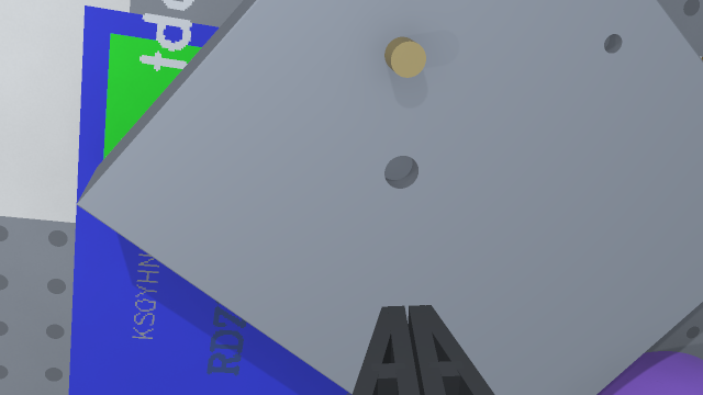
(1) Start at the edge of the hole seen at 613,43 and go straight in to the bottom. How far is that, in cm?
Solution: roughly 0.7 cm
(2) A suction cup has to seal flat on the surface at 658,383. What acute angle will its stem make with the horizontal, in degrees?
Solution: roughly 7 degrees
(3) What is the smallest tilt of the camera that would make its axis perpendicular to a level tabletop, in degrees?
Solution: roughly 24 degrees
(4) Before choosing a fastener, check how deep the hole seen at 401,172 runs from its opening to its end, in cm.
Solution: roughly 0.8 cm
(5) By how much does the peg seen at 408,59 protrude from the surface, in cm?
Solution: roughly 0.8 cm
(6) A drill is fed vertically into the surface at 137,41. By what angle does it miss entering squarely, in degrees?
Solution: roughly 0 degrees
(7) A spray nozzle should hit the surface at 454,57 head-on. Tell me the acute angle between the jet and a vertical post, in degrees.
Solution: roughly 0 degrees
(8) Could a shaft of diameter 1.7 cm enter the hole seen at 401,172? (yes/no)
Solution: no
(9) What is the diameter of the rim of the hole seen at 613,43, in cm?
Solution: roughly 0.6 cm
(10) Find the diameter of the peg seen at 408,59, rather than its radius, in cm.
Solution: roughly 1.0 cm
